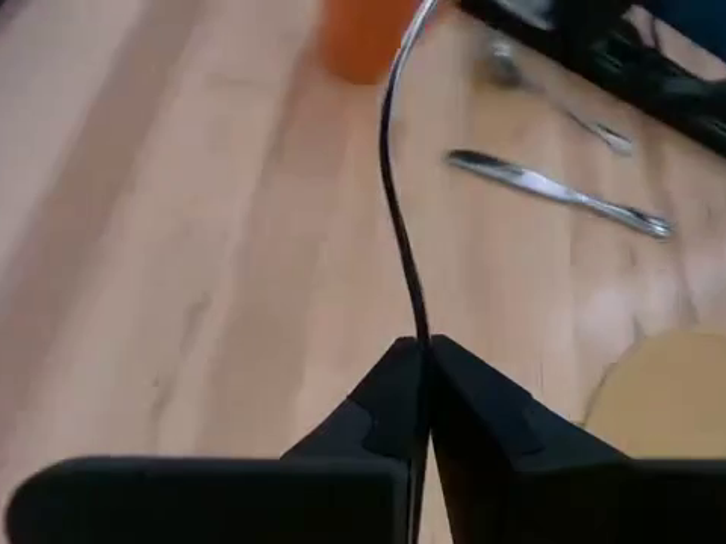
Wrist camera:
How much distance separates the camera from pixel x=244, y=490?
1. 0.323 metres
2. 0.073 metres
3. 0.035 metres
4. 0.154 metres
3
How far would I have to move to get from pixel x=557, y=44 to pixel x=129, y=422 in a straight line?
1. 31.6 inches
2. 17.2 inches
2
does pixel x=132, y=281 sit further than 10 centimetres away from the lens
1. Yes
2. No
1
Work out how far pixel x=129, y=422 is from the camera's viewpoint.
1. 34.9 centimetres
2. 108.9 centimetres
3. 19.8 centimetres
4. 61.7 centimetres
3
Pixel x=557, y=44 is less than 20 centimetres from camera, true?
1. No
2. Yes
1
